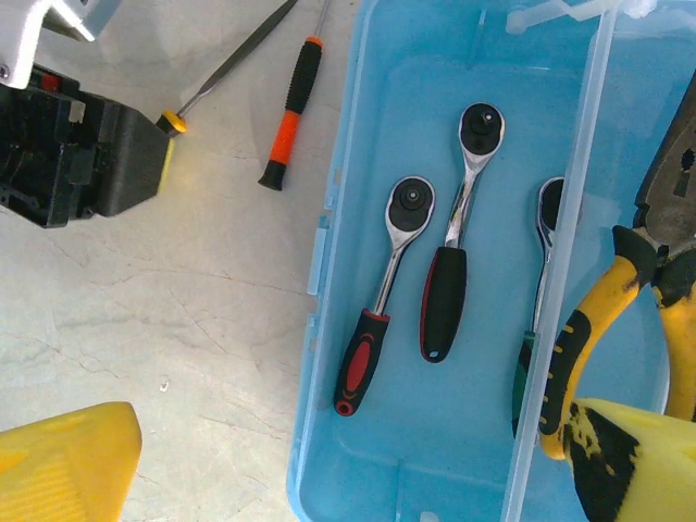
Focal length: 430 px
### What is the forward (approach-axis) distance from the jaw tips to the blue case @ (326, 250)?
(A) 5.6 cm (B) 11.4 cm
B

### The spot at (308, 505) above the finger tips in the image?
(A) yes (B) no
B

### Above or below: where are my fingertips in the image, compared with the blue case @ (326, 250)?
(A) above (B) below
B

